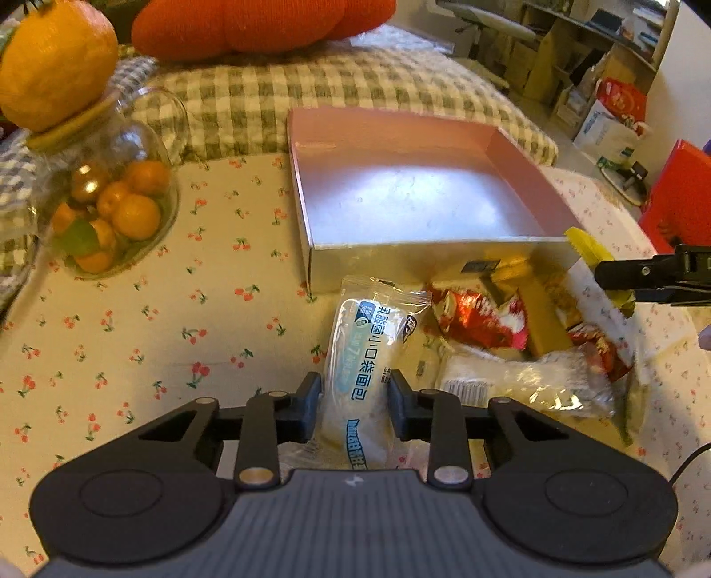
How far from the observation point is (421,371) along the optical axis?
19.9 centimetres

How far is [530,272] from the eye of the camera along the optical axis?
0.23m

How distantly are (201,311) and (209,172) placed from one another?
0.513 ft

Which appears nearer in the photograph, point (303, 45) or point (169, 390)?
point (169, 390)

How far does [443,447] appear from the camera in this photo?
7.0cm

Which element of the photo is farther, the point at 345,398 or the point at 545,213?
the point at 545,213

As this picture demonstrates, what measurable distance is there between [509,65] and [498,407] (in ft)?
8.29

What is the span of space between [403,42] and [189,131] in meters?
0.43

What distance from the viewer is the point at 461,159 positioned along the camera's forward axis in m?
0.34

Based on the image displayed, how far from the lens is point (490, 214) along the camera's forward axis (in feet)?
0.96

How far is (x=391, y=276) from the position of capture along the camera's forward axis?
0.22 meters

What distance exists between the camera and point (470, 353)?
0.19 metres

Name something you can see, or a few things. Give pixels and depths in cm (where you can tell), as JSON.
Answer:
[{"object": "shallow pink-lined silver box", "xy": [311, 187]}, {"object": "red foil packet", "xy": [478, 318], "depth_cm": 19.3}]

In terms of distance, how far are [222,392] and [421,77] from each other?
397 mm

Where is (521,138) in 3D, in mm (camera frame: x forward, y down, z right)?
(371, -223, 232)

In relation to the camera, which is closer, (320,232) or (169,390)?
(169,390)

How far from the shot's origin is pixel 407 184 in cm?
30.0

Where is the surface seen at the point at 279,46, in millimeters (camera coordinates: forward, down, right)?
(270, -274, -79)
